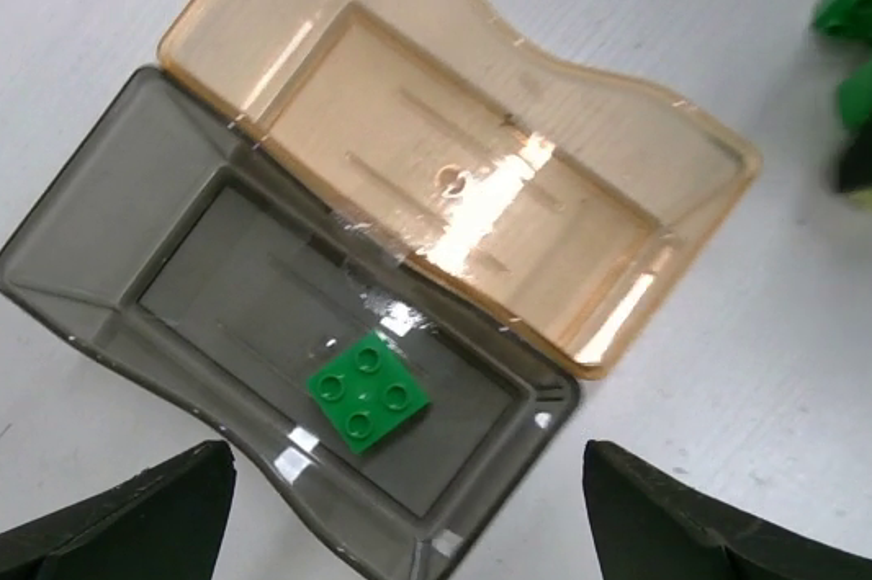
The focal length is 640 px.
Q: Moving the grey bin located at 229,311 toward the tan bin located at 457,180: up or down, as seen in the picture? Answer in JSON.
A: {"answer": "up"}
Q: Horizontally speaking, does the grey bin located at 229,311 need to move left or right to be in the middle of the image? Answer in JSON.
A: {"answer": "right"}
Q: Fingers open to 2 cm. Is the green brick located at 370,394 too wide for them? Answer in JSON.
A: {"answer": true}
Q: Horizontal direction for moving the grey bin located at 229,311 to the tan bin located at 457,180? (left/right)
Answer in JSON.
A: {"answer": "right"}
